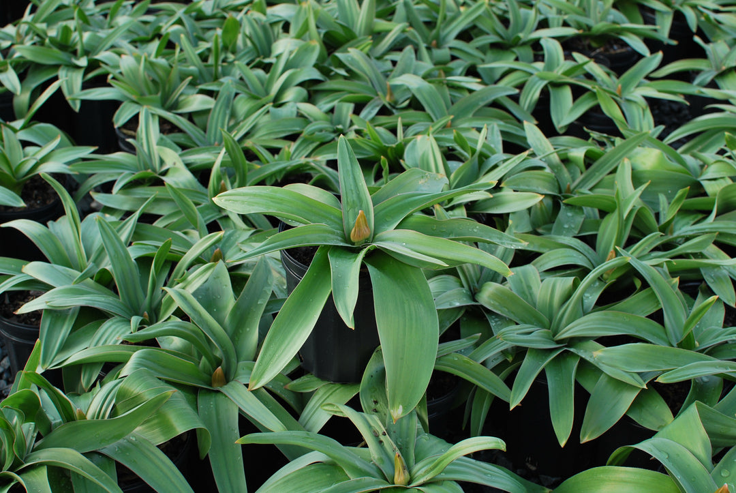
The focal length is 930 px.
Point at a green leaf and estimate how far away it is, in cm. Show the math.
Pixel: (403, 331)
Opposite edges: (396, 260), (412, 409)
Size in the image = √((412 − 396)² + (409 − 260)²) = 150 px
Actual size ≈ 19.7 cm
Distance from the camera = focal length × actual size / size in the image = 930 × 19.7 / 150 = 122.1 cm
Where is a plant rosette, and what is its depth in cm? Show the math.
Pixel: (373, 247)
Opposite edges: (244, 187), (436, 333)
Size in the image = √((436 − 244)² + (333 − 187)²) = 241 px
Actual size ≈ 32.4 cm
Distance from the camera = focal length × actual size / size in the image = 930 × 32.4 / 241 = 125.0 cm
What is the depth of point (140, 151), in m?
1.855
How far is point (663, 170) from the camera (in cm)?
180.7
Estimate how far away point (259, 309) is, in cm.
144.7
